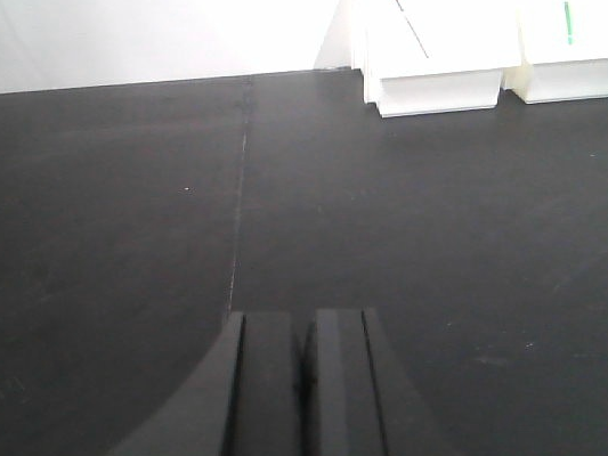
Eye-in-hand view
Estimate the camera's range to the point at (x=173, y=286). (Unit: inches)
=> The range from the camera to the point at (x=173, y=286) is 15.2 in.
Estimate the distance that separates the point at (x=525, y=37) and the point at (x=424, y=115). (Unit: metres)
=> A straight line from the point at (x=525, y=37) to the point at (x=424, y=115) would be 0.130 m long.
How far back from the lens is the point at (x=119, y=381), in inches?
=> The range from the camera to the point at (x=119, y=381) is 12.5 in.
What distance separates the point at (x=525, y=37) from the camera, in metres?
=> The distance between the lens and the point at (x=525, y=37) is 0.590 m.
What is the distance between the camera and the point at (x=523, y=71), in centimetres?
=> From where the picture was taken, the point at (x=523, y=71) is about 61.1 cm away.
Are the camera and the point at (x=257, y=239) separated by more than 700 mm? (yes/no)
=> no
